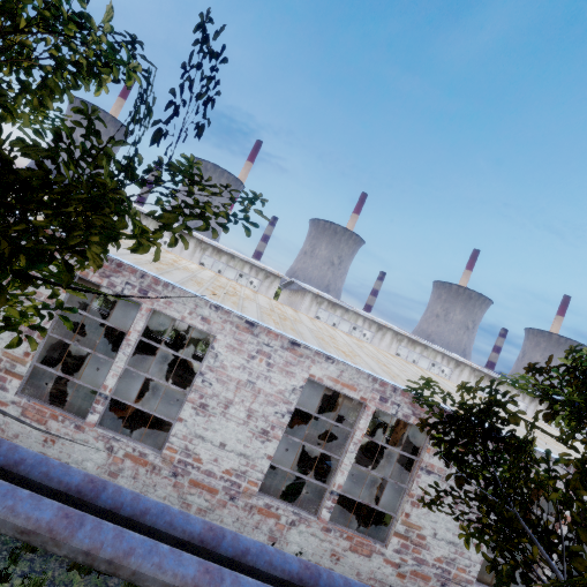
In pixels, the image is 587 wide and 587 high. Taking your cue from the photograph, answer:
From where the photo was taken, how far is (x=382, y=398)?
9.97 m

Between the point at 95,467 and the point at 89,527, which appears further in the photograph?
the point at 95,467

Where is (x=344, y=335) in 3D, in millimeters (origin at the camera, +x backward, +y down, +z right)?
(-14940, 1612, 1973)

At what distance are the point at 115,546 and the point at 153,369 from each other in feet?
43.7

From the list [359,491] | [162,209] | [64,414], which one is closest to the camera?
[162,209]

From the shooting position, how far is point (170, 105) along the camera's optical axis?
2.88 metres

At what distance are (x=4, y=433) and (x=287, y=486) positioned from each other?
7.28 meters

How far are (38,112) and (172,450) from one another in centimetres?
767

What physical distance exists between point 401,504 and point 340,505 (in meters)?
4.25

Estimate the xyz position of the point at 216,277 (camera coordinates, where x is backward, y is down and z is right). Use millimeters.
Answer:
(-13667, -624, -2921)

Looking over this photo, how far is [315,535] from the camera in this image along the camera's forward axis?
32.0 feet

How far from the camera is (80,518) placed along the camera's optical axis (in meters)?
5.87

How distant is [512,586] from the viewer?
38.1ft

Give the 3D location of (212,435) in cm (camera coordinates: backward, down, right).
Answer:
(-926, 348, -202)

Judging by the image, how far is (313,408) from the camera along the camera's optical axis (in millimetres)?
22356

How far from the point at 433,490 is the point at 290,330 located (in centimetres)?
556

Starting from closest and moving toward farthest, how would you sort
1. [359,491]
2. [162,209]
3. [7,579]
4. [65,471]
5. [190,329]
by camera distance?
[162,209]
[7,579]
[65,471]
[359,491]
[190,329]

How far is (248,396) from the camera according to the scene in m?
9.39

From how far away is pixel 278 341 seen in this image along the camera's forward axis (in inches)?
373

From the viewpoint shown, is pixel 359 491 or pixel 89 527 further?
pixel 359 491

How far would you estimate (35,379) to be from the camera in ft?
37.0

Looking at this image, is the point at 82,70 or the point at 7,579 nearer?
the point at 82,70

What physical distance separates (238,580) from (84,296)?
520cm
